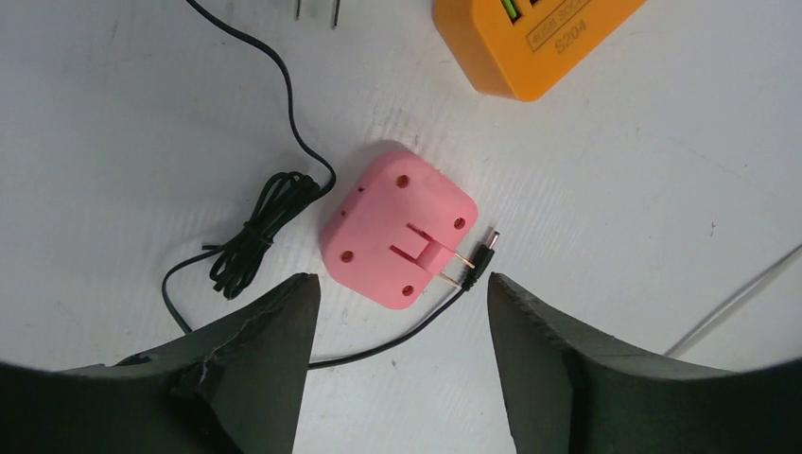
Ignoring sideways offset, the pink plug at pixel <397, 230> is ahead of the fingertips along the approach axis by 3 cm.
